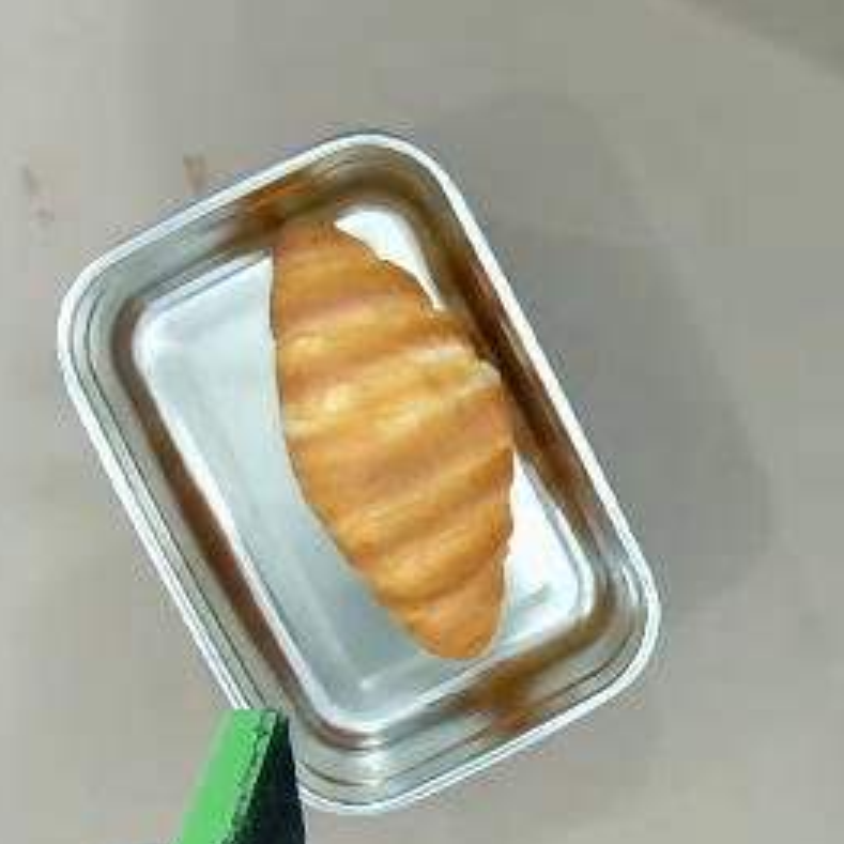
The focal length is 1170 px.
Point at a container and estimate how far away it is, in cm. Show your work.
Location: (168, 319)
Edge pixels: (215, 194), (498, 760)
Size in the image = sqrt((498 - 215)^2 + (760 - 194)^2) = 633 px
Physical size ≈ 19.5 cm
Depth = focal length * physical size / size in the image = 1170 * 19.5 / 633 = 36.0 cm
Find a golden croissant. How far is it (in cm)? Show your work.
Location: (396, 415)
Edge pixels: (378, 255), (423, 644)
Size in the image = sqrt((423 - 378)^2 + (644 - 255)^2) = 392 px
Physical size ≈ 12.2 cm
Depth = focal length * physical size / size in the image = 1170 * 12.2 / 392 = 36.4 cm
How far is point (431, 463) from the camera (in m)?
0.341
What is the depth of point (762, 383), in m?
0.397
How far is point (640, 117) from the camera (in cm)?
38.8
